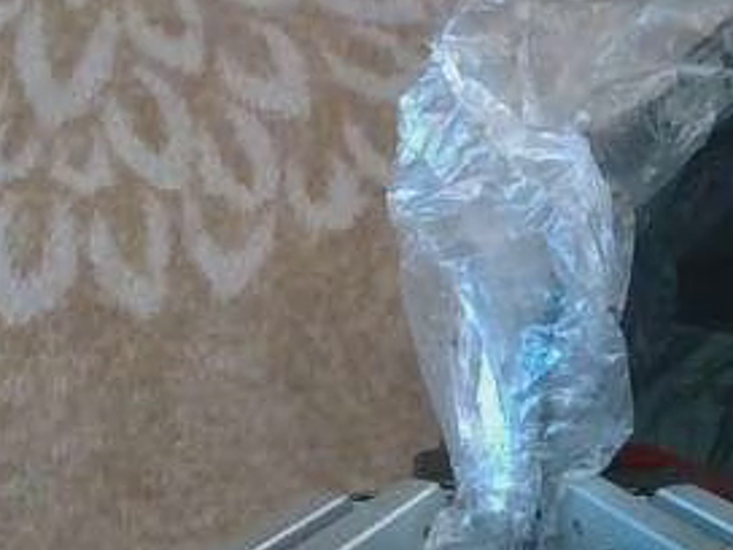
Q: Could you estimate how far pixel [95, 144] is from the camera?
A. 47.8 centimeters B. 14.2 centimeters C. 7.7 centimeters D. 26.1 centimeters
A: A
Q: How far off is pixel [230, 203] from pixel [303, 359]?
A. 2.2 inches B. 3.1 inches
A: B
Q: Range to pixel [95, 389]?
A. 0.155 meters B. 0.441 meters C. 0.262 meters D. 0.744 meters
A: B
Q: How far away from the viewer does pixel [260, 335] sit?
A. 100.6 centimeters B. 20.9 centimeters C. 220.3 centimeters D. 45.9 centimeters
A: D
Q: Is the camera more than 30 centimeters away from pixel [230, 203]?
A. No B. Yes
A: B
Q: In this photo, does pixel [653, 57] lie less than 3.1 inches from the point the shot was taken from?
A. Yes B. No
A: B
